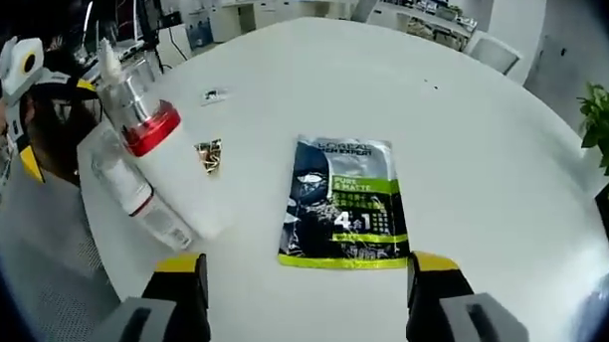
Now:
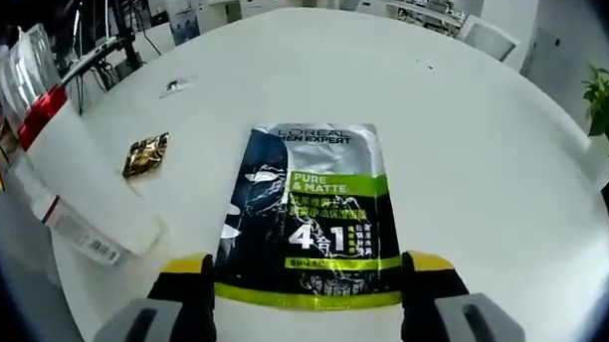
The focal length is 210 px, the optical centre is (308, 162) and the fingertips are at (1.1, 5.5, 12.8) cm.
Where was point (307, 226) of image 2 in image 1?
[346, 213]
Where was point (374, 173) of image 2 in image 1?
[389, 177]
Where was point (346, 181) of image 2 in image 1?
[370, 183]
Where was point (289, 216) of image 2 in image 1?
[333, 206]
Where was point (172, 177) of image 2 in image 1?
[232, 177]
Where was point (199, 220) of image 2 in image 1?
[262, 210]
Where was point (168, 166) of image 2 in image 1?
[225, 168]
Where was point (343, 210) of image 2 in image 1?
[369, 202]
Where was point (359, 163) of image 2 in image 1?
[379, 170]
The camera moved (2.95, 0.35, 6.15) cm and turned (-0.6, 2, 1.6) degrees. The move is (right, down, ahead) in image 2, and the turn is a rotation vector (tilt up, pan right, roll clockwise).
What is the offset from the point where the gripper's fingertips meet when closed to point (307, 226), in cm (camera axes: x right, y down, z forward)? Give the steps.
Same point in image 1: (346, 213)
Lens distortion: small
Without the rotation = (346, 213) rotated by (0.6, -2, -1.6) degrees = (340, 209)
Shift in x = 340 - 307 = 33 px
Pixels from centre = 340 - 308 = 32 px
Depth = (focal length · move right - pixels from centre · move ahead) / shift = (210 · 2.95 - 32 · 6.15) / 33 = (619.5 - 196.8) / 33 = 422.7 / 33 = 12.8 cm
Right of the camera = (x - centre x) · depth / focal length = (307 - 308) · 12.8 / 210 = -0.1 cm
Down from the camera = (y - centre y) · depth / focal length = (226 - 162) · 12.8 / 210 = 3.9 cm
From the fingertips = (right, down, depth) - fingertips = (-0.1, 3.9, 12.8) - (1.1, 5.5, 12.8) = (-1.2, -1.6, 0.0) cm
Would the fingertips close on that exact spot? maybe
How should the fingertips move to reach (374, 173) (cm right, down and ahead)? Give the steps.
Same point in image 1: (389, 177)
Lens distortion: small
Without the rotation = (389, 177) rotated by (0.6, -2, -1.6) degrees = (381, 172)
Shift in x = 381 - 374 = 7 px, too small to triangulate
Depth ≈ 15.6 cm
Right of the camera ≈ 5.1 cm
Down from the camera ≈ 0.8 cm
From the fingertips = (right, down, depth) - fingertips = (5.1, 0.8, 15.6) - (1.1, 5.5, 12.8) = (4.0, -4.7, 2.8) cm
Would the fingertips close on that exact spot? no
